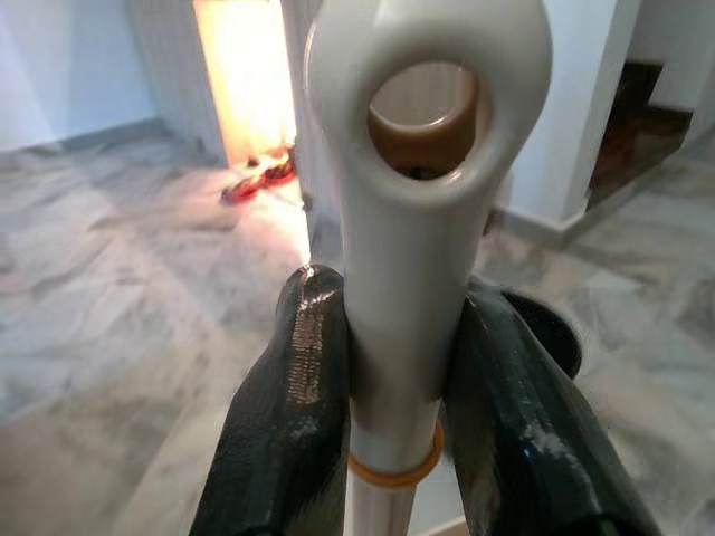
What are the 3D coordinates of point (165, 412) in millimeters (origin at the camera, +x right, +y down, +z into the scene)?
(-428, 317, 990)

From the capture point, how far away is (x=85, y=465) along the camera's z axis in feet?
2.947

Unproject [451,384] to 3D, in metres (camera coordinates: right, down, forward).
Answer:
(0.016, 0.021, 0.083)

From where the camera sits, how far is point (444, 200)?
0.197 ft

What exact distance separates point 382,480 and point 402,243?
67 millimetres

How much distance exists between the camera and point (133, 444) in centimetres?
93.0

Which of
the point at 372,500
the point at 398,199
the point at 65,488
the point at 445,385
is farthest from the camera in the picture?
the point at 65,488

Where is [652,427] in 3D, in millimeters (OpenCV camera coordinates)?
(587, 324, 920)

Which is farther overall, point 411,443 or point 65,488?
point 65,488

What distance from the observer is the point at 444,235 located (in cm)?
6.3

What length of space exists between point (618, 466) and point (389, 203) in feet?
0.157

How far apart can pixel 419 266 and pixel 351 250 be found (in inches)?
0.42

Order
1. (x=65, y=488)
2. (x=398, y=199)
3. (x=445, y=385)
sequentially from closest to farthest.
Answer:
(x=398, y=199)
(x=445, y=385)
(x=65, y=488)

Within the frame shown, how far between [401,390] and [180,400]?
41.63 inches

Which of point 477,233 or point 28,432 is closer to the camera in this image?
point 477,233

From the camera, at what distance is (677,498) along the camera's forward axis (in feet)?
2.719

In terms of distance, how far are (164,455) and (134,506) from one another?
0.100m

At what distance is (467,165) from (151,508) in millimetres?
985

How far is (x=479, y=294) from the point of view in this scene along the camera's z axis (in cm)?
8.3

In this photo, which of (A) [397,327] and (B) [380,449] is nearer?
(A) [397,327]

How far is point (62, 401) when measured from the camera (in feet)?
3.345

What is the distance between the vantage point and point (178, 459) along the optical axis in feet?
2.968

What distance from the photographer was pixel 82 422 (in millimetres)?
974
